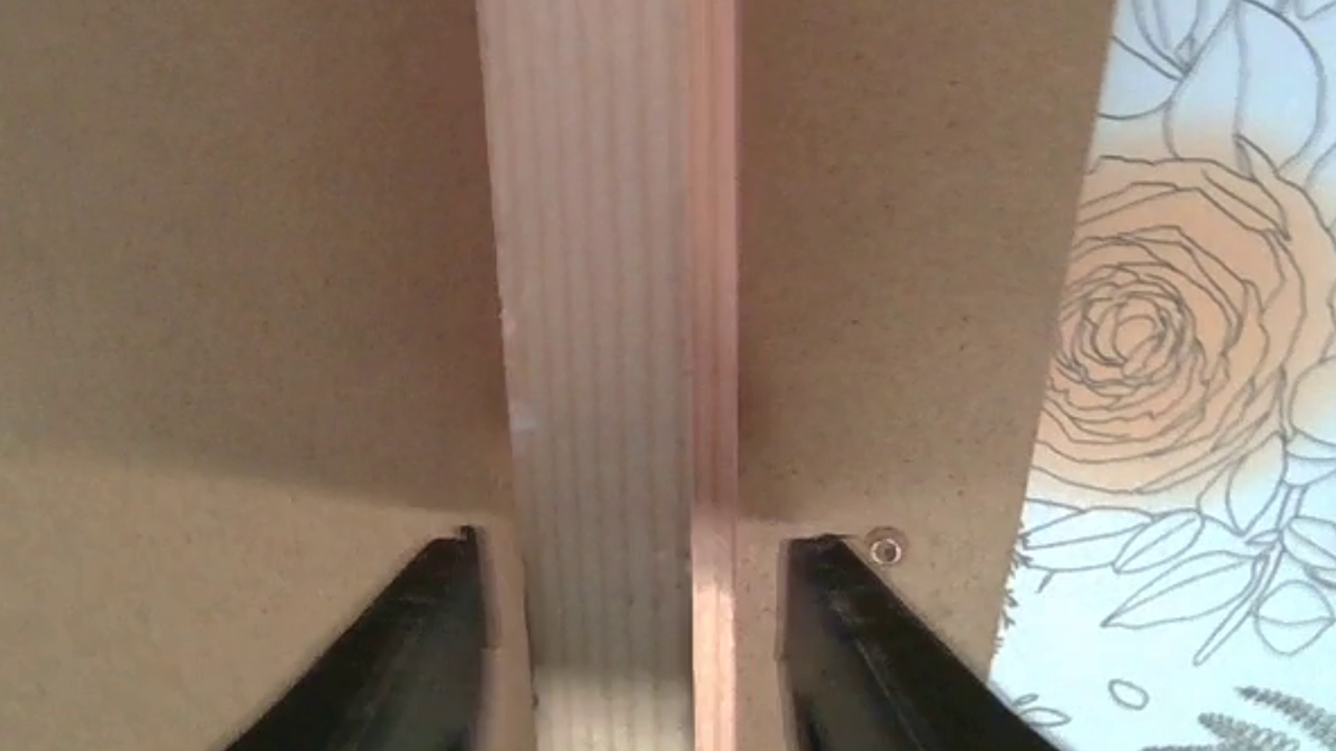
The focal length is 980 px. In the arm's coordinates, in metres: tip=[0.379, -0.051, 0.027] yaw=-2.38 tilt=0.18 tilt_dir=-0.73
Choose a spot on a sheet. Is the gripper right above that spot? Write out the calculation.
Sheet: at (1285, 603)
Spot straight below the gripper: (634, 587)
Offset right in the image ≈ 0.075 m
Offset up in the image ≈ -0.014 m
Image right, in the arm's axes = (cos(yaw), sin(yaw)) = (cos(-2.38), sin(-2.38)) = (-0.724, -0.690)
Image up, in the arm's axes = (-sin(yaw), cos(yaw)) = (0.690, -0.724)
Move = offset right · image right + offset up · image up = 0.075 · (-0.724, -0.690) + (-0.014) · (0.690, -0.724) = (-0.064, -0.042) m
New position = tip + move = (0.379, -0.051) + (-0.064, -0.042) = (0.315, -0.093) m
Length of the move = √((-0.064)² + (-0.042)²) = 0.077 m
Lined up (within 0.02 m)? 0.077 ≥ 0.02, so no
